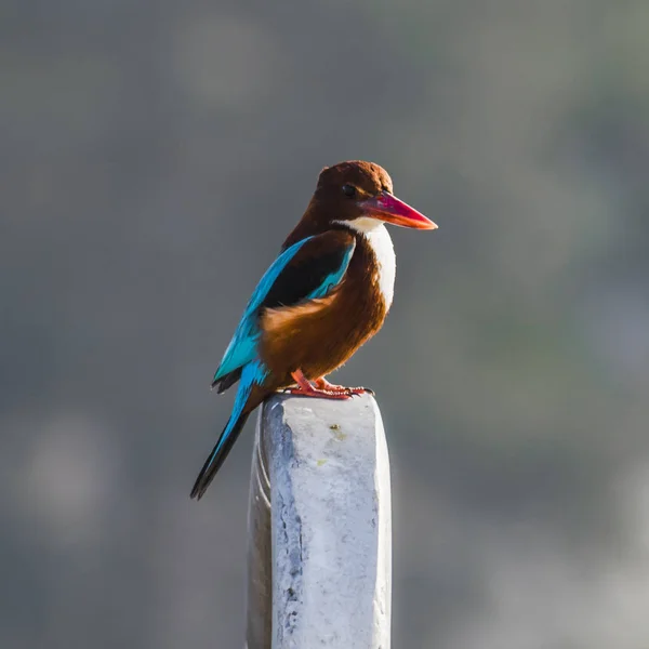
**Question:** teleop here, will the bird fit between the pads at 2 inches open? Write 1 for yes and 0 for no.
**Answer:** 0

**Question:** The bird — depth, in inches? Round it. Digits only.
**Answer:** 47

